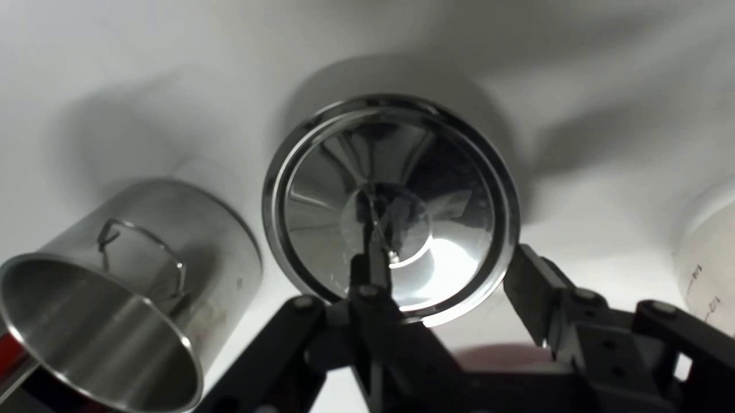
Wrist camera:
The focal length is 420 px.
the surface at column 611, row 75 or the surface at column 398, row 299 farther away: the surface at column 398, row 299
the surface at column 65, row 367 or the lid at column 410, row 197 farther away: the surface at column 65, row 367
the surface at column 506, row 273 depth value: 171 mm
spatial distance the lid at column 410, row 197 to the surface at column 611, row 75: 79 mm
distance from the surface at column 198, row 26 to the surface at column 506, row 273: 154 mm
